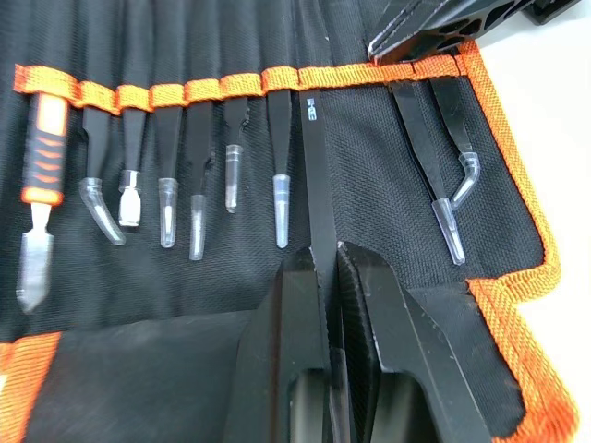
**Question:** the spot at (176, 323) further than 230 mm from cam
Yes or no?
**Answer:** No

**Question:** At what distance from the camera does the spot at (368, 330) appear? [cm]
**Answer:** 6.4 cm

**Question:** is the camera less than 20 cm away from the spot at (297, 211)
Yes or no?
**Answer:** Yes

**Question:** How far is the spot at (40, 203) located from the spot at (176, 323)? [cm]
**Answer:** 6.3 cm

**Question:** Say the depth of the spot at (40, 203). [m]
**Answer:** 0.122 m

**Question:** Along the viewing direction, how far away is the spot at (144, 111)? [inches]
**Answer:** 5.6 in

